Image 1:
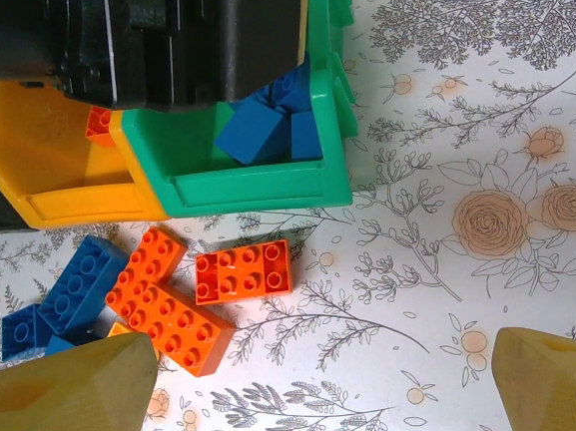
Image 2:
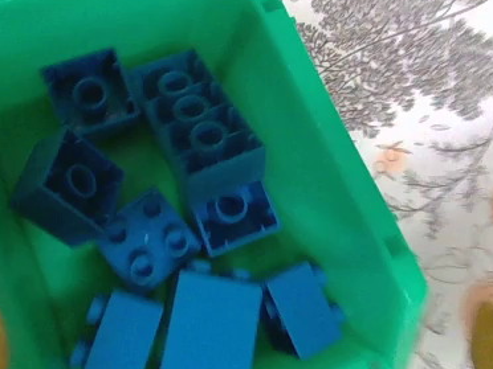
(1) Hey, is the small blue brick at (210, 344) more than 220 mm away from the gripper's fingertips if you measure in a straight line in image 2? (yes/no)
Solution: no
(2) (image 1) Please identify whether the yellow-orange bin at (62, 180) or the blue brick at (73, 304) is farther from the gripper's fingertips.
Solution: the yellow-orange bin
